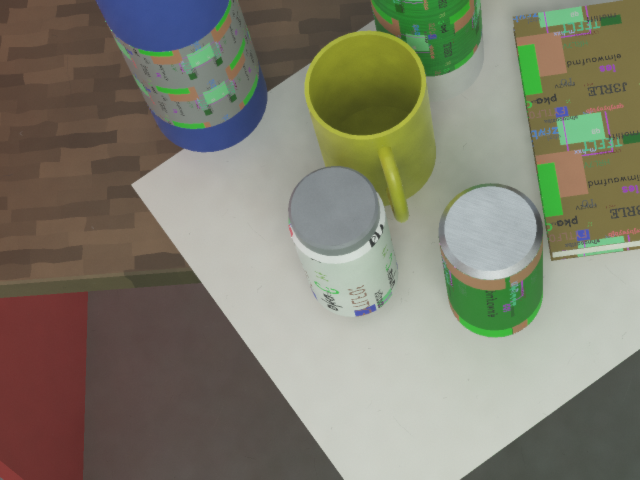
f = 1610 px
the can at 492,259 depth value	100.9 cm.
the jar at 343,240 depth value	101.9 cm.
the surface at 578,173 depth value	113.7 cm.
